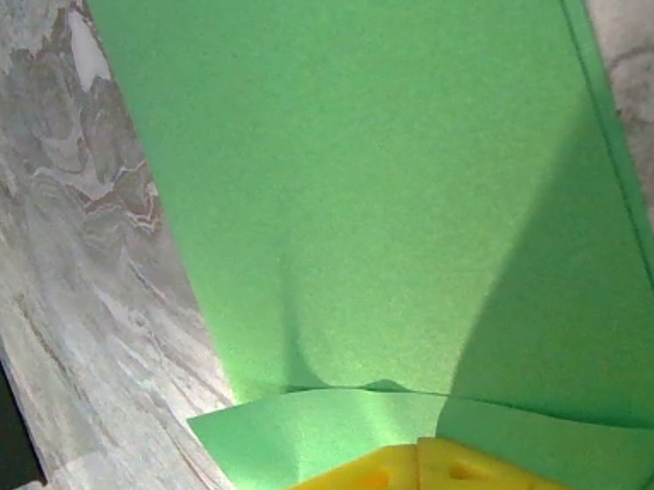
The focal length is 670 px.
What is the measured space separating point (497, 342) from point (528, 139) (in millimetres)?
25

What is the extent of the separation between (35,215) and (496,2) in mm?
227

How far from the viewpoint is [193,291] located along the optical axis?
14.9cm

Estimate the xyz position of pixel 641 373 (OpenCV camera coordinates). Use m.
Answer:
(0.030, 0.012, 0.060)

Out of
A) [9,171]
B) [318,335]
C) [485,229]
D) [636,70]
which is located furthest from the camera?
[9,171]

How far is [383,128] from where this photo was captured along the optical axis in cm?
8.0

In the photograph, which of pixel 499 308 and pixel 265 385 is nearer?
pixel 499 308

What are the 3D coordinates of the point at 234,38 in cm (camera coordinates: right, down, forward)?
(-1.4, -3.1, 10.2)

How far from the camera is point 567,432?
7.1 cm

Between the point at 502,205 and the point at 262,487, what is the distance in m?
0.103

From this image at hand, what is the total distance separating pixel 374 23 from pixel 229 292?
72 mm

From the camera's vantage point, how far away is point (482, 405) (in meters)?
0.081

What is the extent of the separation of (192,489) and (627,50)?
7.26 inches

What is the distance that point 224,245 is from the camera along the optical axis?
129mm

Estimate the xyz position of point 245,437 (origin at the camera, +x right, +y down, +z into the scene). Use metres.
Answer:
(-0.017, 0.041, 0.147)

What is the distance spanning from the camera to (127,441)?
0.251 meters

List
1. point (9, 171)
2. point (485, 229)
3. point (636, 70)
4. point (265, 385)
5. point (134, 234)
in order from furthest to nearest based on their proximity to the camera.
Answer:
point (9, 171)
point (134, 234)
point (265, 385)
point (485, 229)
point (636, 70)

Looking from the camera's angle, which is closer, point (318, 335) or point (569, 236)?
point (569, 236)

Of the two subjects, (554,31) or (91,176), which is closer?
(554,31)

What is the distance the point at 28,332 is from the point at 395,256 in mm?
311

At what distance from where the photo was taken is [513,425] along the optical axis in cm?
7.8

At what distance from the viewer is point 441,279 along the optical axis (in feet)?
0.264

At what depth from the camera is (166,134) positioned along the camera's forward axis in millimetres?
135
